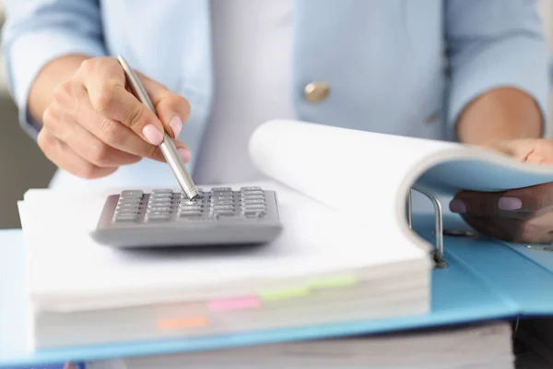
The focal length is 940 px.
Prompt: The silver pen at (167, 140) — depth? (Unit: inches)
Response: 24.7 in.

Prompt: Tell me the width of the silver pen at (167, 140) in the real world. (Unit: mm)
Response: 8 mm.

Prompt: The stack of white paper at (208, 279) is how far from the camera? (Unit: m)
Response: 0.467 m.

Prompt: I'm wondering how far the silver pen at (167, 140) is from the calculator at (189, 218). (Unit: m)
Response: 0.116 m.

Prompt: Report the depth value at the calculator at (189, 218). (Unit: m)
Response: 0.524 m.

